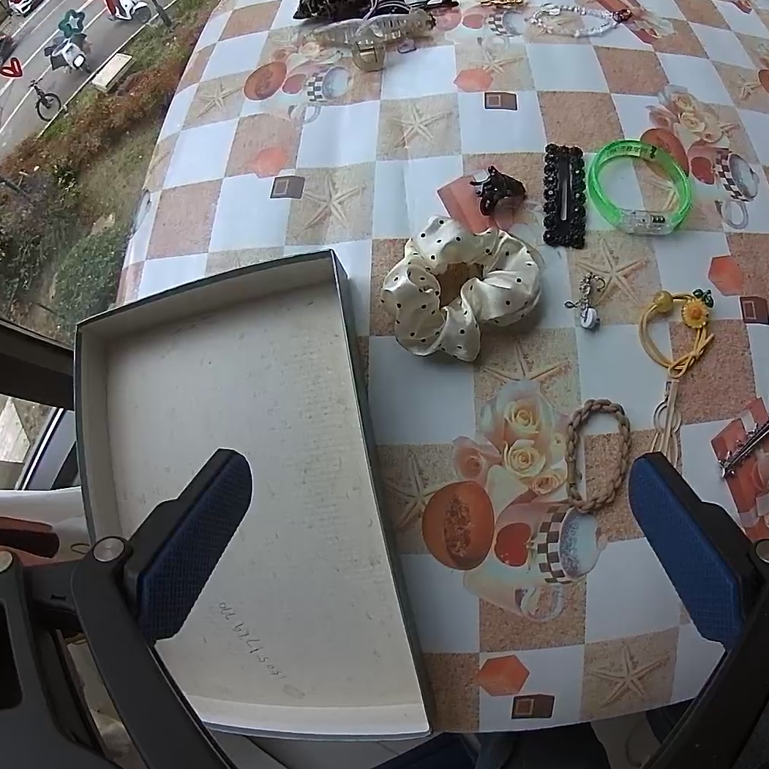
**Question:** Direction check: does moving the cream dotted scrunchie to the grey-rimmed box near (x=295, y=641) mean going left or right in the image?
**Answer:** left

**Question:** Is the cream dotted scrunchie too wide to fit between the fingers when they open to 100 millimetres?
**Answer:** No.

**Question:** Which way, up or down in the image, would the cream dotted scrunchie have to slide to end up at the grey-rimmed box near (x=295, y=641)?
**Answer:** down

